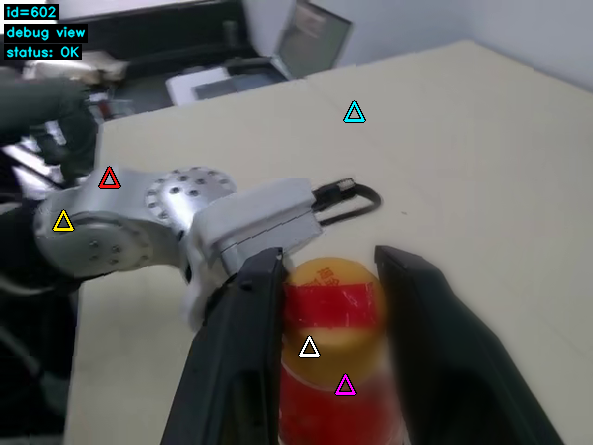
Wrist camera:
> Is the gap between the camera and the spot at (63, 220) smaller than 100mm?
nope
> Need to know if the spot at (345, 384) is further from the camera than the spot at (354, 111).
nope
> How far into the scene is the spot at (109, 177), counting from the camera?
222mm
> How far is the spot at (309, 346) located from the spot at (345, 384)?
15mm
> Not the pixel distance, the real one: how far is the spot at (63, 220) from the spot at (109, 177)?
36mm
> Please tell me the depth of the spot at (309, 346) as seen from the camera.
86mm
